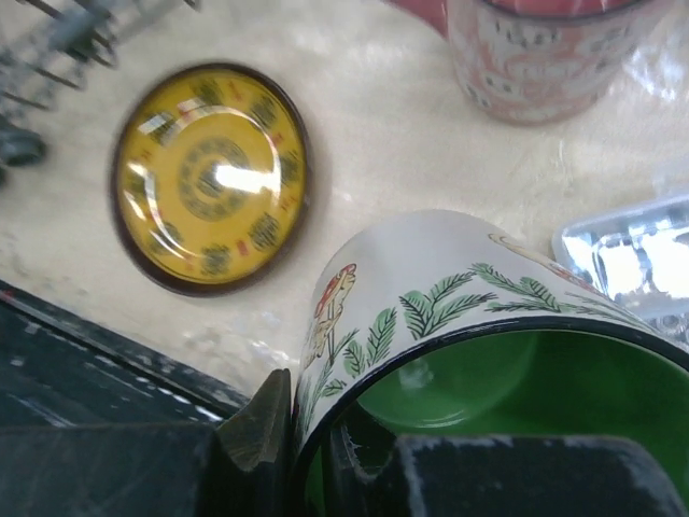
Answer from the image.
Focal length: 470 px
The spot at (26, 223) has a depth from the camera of 36.0 centimetres.
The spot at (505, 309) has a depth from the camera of 9.5 centimetres.
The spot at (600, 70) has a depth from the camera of 19.2 centimetres.
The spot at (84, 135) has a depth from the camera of 34.4 centimetres.
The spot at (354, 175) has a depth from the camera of 28.6 centimetres.
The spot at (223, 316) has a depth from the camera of 31.0 centimetres.
